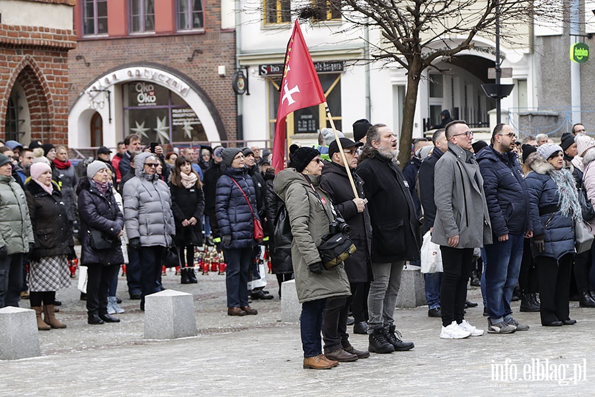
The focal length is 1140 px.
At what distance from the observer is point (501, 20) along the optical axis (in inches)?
732

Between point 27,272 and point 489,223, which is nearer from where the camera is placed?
point 489,223

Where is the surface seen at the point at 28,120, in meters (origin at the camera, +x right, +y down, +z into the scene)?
(-5.41, -1.57, 22.84)

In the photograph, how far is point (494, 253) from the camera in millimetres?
11562

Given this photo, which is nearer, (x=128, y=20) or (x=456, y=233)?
(x=456, y=233)

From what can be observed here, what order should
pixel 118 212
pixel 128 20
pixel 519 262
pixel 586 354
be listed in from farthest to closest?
pixel 128 20
pixel 118 212
pixel 519 262
pixel 586 354

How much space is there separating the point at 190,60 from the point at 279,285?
21587 mm

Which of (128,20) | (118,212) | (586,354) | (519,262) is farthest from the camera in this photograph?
(128,20)

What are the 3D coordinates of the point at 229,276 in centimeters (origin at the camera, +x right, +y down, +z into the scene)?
(-86, 98, 1430)

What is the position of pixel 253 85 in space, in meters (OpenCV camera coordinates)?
(-1.42, -3.63, 36.66)

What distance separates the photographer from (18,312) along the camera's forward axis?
11508 millimetres

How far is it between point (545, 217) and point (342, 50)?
23.5 metres

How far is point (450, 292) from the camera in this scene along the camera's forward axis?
1107 cm

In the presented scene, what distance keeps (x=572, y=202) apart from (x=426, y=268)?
2.14m

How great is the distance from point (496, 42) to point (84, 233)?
16449 millimetres

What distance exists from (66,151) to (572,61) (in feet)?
58.0

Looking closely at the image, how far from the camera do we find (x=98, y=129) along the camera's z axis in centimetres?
3903

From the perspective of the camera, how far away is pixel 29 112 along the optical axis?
74.8 ft

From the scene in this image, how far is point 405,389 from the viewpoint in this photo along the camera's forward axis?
855 centimetres

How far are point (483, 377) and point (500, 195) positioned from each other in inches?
121

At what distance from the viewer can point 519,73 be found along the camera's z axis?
33.0 meters

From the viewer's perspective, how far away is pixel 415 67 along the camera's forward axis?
16.3 m
